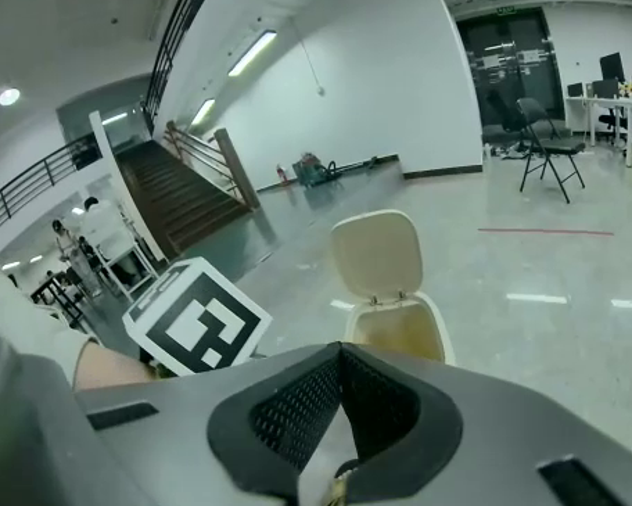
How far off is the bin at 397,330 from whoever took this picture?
0.53 meters
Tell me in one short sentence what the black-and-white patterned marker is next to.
The patterned marker is to the left of a cream container with its lid open.
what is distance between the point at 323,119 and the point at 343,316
2.92 meters
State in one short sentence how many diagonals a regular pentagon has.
A regular pentagon has five diagonals.
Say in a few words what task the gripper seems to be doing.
Possibly putting something in an open bin
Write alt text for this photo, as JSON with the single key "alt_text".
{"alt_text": "Wide-angle view from a gripper in a bright indoor space with a shiny floor, a staircase and a folding chair"}
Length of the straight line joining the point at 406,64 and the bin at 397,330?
2.80 meters
